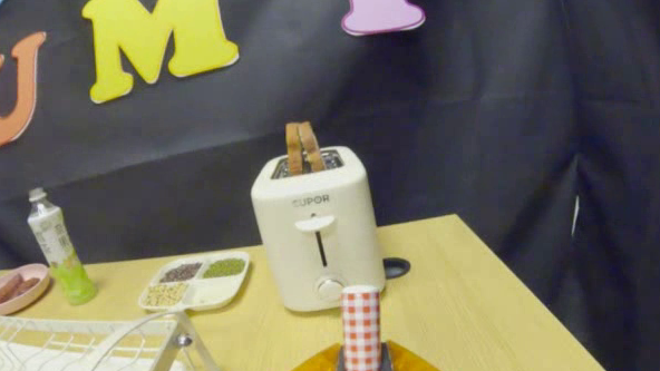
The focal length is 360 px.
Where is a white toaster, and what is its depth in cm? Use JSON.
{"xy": [313, 207], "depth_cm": 34.3}
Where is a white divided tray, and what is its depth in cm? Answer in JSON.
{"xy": [194, 291], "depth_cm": 43.5}
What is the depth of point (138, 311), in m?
0.40
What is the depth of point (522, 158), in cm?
71.9
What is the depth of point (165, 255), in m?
0.68
